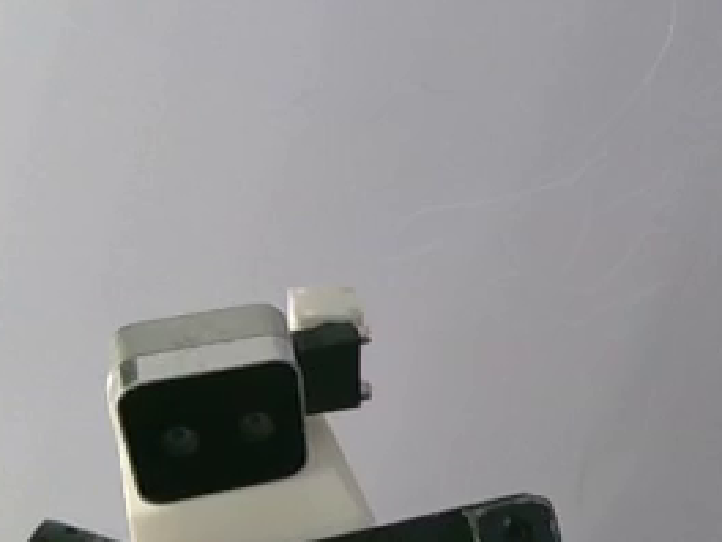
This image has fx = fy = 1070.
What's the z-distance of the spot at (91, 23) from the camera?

Close to 52.8 cm.

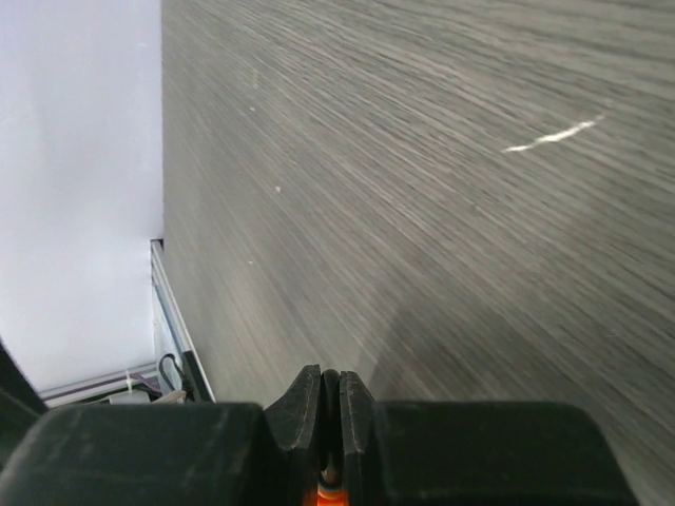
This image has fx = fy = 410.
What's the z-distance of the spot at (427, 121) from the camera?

Close to 13.1 cm.

